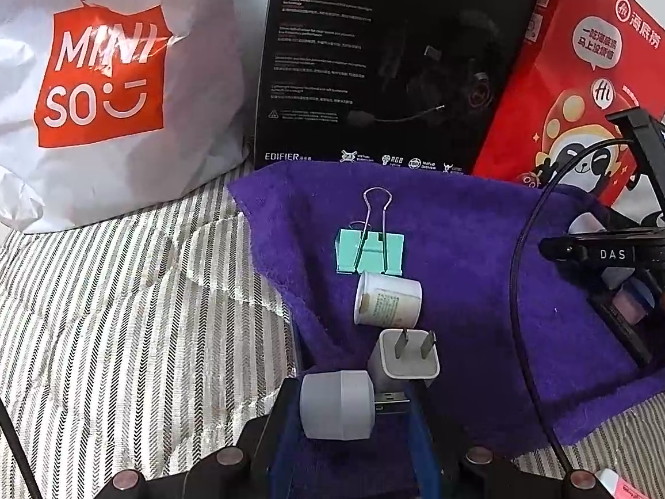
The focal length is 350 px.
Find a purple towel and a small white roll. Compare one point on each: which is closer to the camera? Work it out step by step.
Purple towel: at (473, 267), depth ≈ 24.8 cm
Small white roll: at (388, 298), depth ≈ 17.8 cm
Compare the depths: 17.8 < 24.8
Closer to the camera: small white roll
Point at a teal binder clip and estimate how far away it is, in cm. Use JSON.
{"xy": [370, 250], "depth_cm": 21.7}
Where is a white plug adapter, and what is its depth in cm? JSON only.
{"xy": [408, 356], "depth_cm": 15.6}
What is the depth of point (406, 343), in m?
0.156
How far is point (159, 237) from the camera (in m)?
0.218
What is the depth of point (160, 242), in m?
0.216
